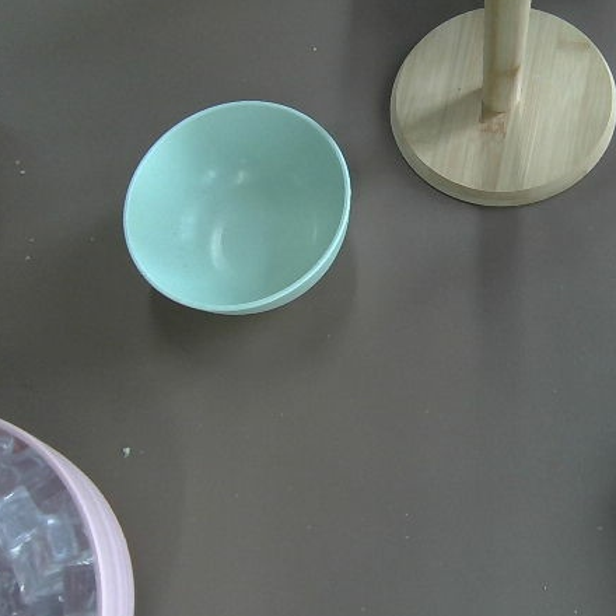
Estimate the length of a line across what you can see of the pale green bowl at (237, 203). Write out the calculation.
Real span ≈ 13.4 cm
Edges: (125, 207), (349, 207)
Span in the image = 349 - 125 = 224 px
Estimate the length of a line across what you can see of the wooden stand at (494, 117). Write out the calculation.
Real span ≈ 14.8 cm
Edges: (434, 186), (573, 29)
Span in the image = sqrt((573 - 434)^2 + (186 - 29)^2) = 210 px
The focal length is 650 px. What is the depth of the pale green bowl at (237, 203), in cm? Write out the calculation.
Distance from the camera = focal length * real span / span in the image = 650 * 13.4 / 224 = 38.9 cm
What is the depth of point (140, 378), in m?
0.407
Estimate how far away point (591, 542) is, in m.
0.351
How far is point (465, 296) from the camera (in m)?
0.402
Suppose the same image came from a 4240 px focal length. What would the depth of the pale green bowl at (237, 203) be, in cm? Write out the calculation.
Distance from the camera = focal length * real span / span in the image = 4240 * 13.4 / 224 = 253.6 cm
